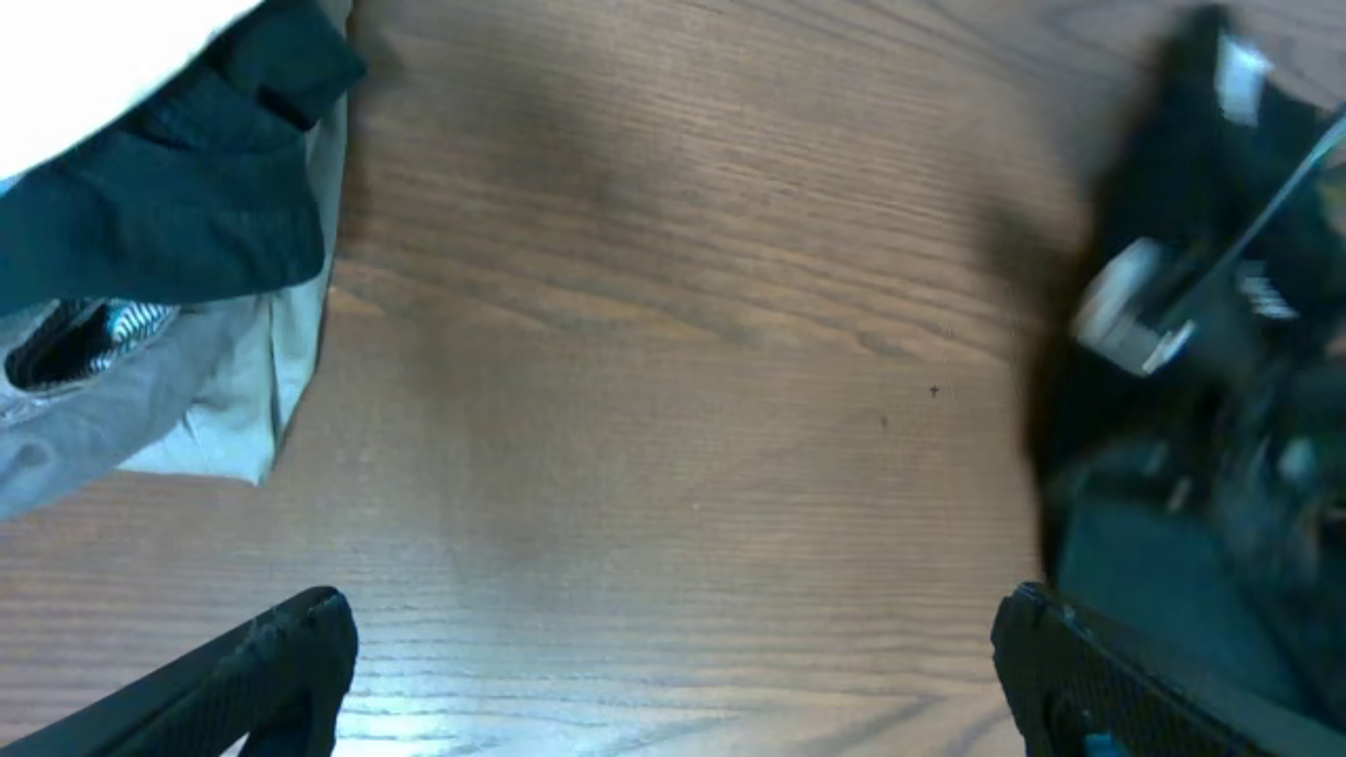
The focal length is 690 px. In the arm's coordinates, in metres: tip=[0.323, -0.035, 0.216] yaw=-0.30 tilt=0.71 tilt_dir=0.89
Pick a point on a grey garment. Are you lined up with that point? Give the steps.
Grey garment: at (72, 440)
Where the gripper would land, going straight down: (518, 545)
Gap right in the image: about -0.145 m
Gap up in the image: about 0.035 m
Image right, in the arm's axes = (cos(yaw), sin(yaw)) = (cos(-0.30), sin(-0.30)) = (0.955, -0.296)
Image up, in the arm's axes = (-sin(yaw), cos(yaw)) = (0.296, 0.955)
Move = gap right * image right + gap up * image up = -0.145 * (0.955, -0.296) + 0.035 * (0.296, 0.955) = (-0.128, 0.076) m
New position = tip + move = (0.323, -0.035) + (-0.128, 0.076) = (0.195, 0.041) m
Distance to move = sqrt((-0.128)^2 + 0.076^2) = 0.149 m
Lined up (within 0.02 m)? 0.149 >= 0.02, so no
